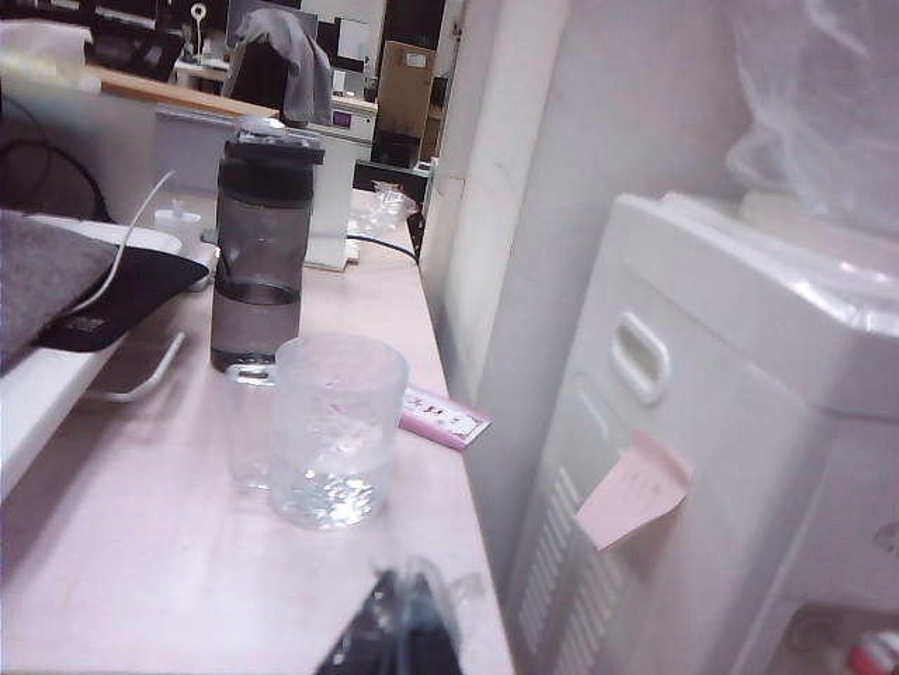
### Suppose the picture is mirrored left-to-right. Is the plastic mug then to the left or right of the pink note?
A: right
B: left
A

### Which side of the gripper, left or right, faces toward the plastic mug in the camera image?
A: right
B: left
B

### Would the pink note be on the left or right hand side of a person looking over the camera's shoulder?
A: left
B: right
B

